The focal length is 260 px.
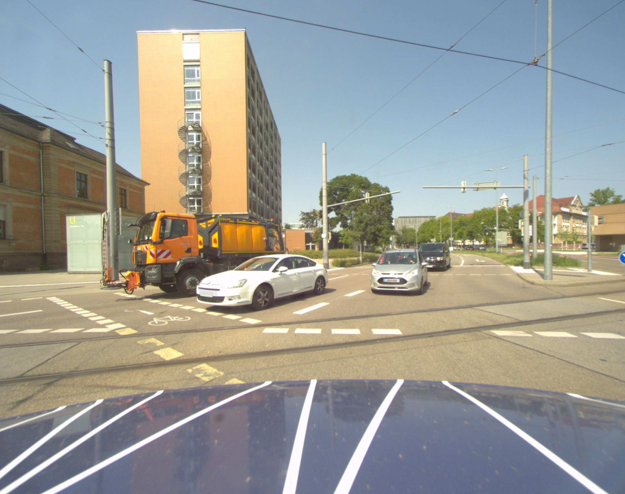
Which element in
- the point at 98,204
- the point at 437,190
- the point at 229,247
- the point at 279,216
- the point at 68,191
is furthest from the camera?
the point at 279,216

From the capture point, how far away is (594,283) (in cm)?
1070

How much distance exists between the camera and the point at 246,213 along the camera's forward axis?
42969 millimetres

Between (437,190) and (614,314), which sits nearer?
(614,314)

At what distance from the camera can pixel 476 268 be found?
20.9m

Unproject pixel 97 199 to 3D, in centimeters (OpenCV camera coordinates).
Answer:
(-2238, -498, 2702)

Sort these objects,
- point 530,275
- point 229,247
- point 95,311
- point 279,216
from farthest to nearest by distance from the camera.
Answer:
point 279,216, point 530,275, point 229,247, point 95,311

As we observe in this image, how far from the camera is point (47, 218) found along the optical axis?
2236 centimetres

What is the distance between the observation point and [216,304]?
6268mm

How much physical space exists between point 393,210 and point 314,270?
52945mm

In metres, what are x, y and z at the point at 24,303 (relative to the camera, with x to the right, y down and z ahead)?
(-10.80, 2.13, 9.66)

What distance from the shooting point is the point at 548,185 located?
10.1 m

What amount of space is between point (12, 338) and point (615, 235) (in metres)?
63.8

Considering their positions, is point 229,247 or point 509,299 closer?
point 509,299

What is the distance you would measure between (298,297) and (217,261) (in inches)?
169

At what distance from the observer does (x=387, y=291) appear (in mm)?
8679

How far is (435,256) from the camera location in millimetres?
17396

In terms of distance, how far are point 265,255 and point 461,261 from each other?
91.3 ft

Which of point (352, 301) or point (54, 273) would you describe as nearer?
point (352, 301)

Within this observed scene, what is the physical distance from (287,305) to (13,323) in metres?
7.01

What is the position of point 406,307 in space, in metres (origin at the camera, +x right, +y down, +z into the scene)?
(2.81, 1.81, 7.56)

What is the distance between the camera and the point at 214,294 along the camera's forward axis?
6162 mm

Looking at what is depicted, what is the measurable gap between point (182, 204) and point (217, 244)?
36.4 m
